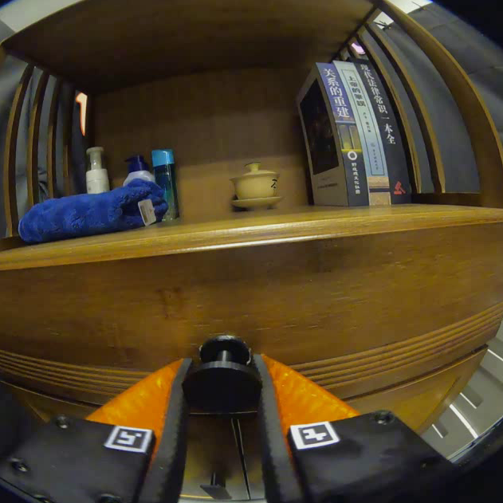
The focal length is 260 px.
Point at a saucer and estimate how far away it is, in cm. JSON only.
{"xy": [264, 202], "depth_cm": 41.9}
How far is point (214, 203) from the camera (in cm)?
50.4
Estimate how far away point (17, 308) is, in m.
0.153
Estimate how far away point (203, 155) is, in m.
0.484
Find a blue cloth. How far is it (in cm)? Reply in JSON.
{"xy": [90, 214], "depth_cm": 26.0}
